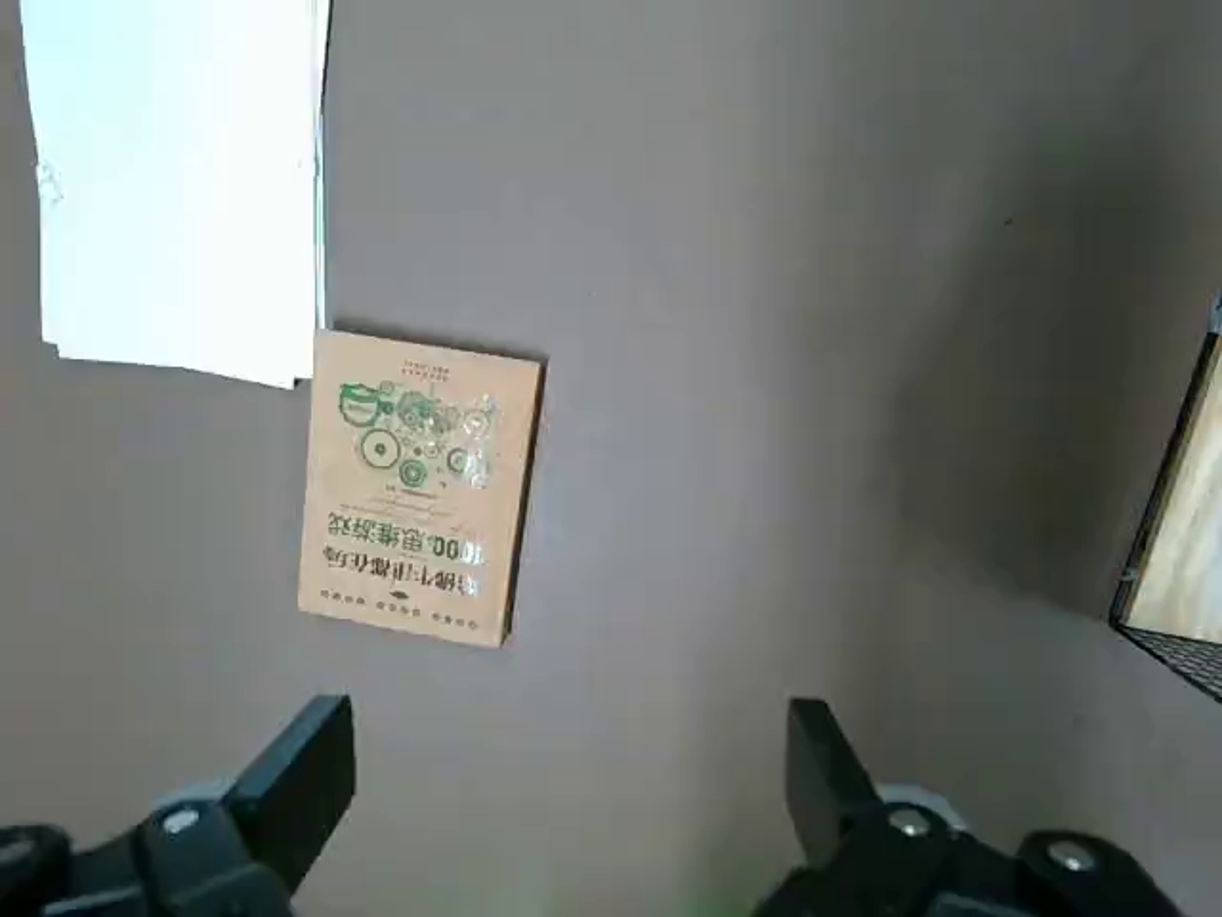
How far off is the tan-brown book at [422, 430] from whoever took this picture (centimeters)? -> 56.7 centimeters.
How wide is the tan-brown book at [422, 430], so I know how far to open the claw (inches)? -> 6.8 inches.
